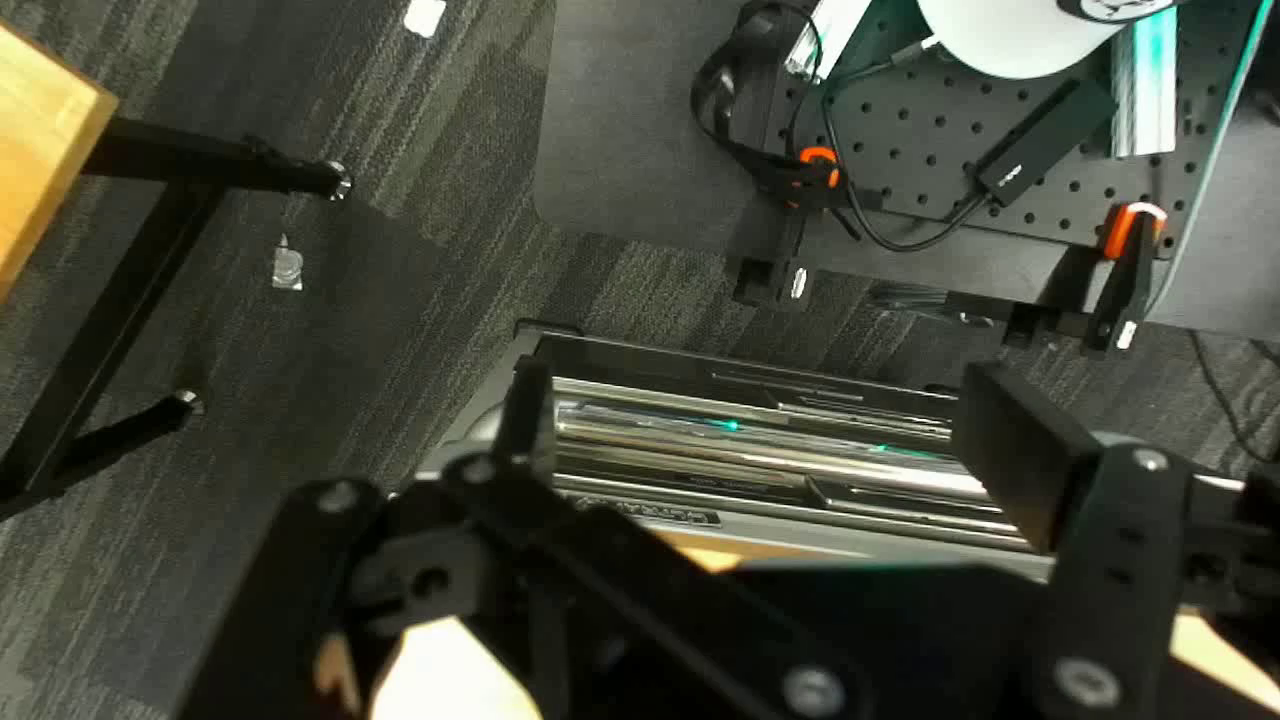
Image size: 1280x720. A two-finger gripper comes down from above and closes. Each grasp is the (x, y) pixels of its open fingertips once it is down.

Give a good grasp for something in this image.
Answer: [[1081, 278], [1158, 287]]

